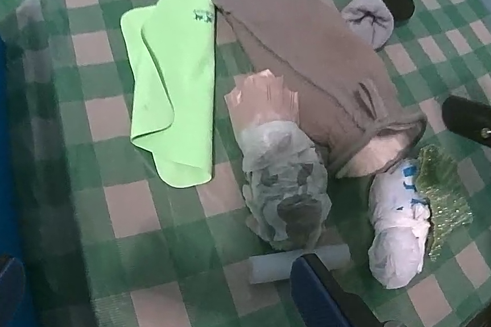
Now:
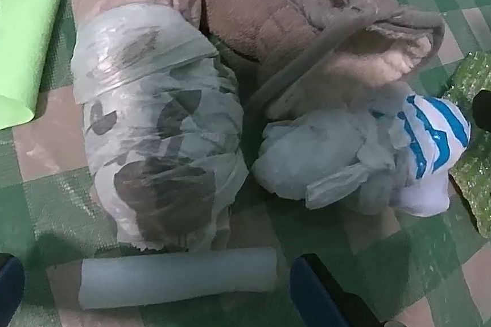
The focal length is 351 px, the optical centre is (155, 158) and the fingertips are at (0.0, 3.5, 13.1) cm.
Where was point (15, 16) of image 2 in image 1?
[187, 116]
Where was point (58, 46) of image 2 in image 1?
[215, 136]
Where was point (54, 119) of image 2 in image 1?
[220, 181]
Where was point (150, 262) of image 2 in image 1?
[287, 254]
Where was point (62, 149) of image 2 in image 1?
[227, 198]
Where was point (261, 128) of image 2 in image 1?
[330, 184]
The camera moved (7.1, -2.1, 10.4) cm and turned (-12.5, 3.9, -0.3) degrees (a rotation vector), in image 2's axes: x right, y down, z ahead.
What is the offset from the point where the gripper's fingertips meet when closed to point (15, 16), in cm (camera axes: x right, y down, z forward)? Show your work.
Same point in image 1: (187, 116)
Lens distortion: too large to triangulate
Depth by eye ~ 14.0 cm
Right of the camera ~ -6.4 cm
Down from the camera ~ -6.4 cm
From the fingertips = (right, down, depth) - fingertips = (-6.4, -6.4, 14.0) - (0.0, 3.5, 13.1) = (-6.4, -9.9, 0.9) cm
Between the fingers? no
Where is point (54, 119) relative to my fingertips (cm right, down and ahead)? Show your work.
Same point in image 1: (220, 181)
Lens distortion: small
Corrected for the turn = (220, 181) rotated by (12.5, -3.9, 0.3) degrees = (196, 104)
Shift in x = 196 - 54 = 142 px
Pixels from centre = 196 - 155 = 41 px
Depth = (focal length * move right - pixels from centre * move ahead) / shift = (351 * 7.1 - 41 * 10.4) / 142 = (2492.1 - 426.4) / 142 = 2065.7 / 142 = 14.5 cm
Right of the camera ~ -4.3 cm
Down from the camera ~ -1.7 cm
From the fingertips = (right, down, depth) - fingertips = (-4.3, -1.7, 14.5) - (0.0, 3.5, 13.1) = (-4.3, -5.2, 1.4) cm
Between the fingers? no
